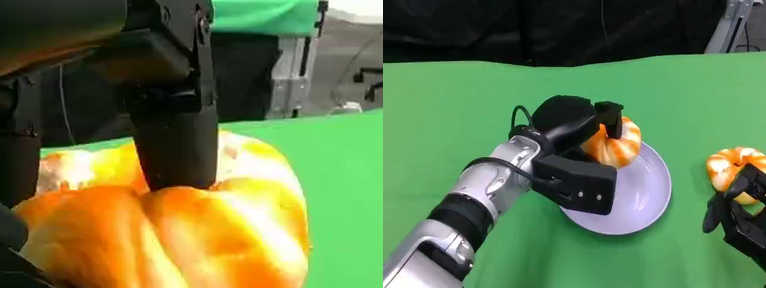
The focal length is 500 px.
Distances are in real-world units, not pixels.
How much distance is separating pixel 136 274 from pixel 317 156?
0.398 m

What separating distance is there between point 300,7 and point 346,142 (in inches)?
16.04

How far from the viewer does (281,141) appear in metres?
0.520

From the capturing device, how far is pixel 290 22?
34.09 inches

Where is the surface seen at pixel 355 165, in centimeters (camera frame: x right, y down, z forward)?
(14.9, 2.0, 47.7)

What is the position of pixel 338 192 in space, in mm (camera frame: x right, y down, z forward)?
(120, 41, 423)

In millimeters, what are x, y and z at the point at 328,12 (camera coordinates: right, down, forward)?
(243, -236, 942)

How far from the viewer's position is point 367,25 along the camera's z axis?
3.078 feet

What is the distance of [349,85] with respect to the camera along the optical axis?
302.8cm

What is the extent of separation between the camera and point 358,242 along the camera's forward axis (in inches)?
13.96

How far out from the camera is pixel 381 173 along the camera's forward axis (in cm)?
46.2

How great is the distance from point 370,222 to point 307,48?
0.580m

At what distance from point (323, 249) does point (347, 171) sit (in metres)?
0.137

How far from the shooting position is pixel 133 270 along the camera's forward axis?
4.54 inches

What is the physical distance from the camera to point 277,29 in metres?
0.863

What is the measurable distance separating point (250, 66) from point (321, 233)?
0.544m

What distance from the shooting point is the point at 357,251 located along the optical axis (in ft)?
1.130
